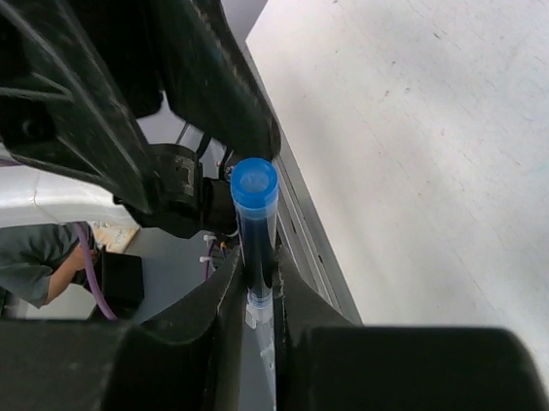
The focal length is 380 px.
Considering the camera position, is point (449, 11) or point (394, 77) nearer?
point (449, 11)

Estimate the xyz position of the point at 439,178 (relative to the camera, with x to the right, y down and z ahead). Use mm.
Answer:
(116, -19, 267)

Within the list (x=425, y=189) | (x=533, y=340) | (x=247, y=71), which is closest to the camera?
(x=247, y=71)

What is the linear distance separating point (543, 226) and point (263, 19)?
1.535ft

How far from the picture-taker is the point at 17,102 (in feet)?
0.41

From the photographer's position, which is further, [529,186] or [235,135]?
[529,186]

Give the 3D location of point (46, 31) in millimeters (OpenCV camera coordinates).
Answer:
(-55, -42, 92)

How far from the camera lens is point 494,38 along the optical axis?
0.836 ft

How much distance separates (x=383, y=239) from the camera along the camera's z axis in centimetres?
29.7

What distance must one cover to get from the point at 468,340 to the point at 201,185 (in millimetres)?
387

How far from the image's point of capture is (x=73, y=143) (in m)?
0.12

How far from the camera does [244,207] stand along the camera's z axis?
97mm

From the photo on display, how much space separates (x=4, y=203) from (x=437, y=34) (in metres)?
0.41

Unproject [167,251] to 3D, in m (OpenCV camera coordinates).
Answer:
(-0.191, 0.082, 0.685)

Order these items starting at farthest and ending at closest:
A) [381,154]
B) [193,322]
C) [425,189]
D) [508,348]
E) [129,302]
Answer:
[129,302] > [381,154] > [425,189] > [193,322] > [508,348]

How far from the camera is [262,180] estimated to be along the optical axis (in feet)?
0.31

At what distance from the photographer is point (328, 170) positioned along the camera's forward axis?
1.207ft

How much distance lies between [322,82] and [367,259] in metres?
0.20

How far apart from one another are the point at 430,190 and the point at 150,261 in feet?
2.00

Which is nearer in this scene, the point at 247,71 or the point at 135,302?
the point at 247,71

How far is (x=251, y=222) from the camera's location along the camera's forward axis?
10.3cm

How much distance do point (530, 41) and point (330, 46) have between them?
0.21m

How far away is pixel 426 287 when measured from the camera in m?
0.26
